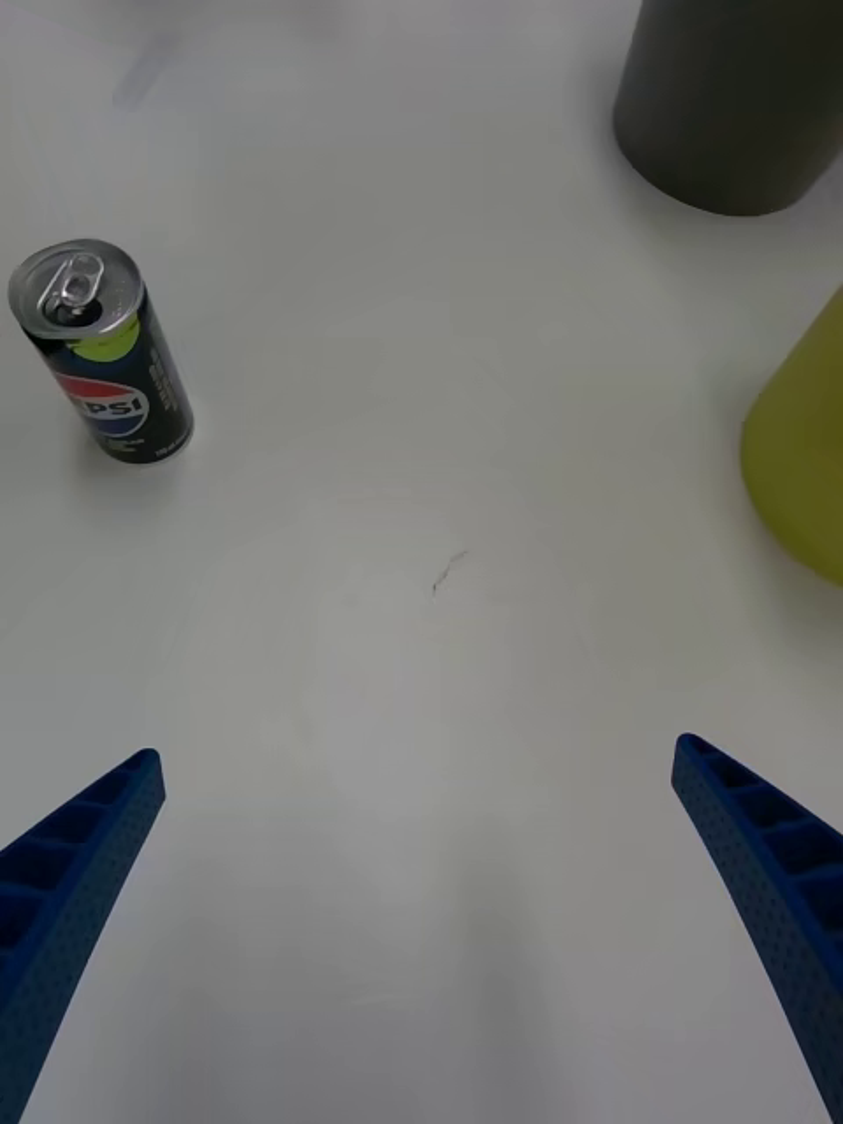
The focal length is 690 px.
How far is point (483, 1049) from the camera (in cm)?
28.2
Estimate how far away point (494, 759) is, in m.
0.326
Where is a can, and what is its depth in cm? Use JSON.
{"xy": [97, 325], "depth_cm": 27.0}
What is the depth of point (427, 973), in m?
0.290
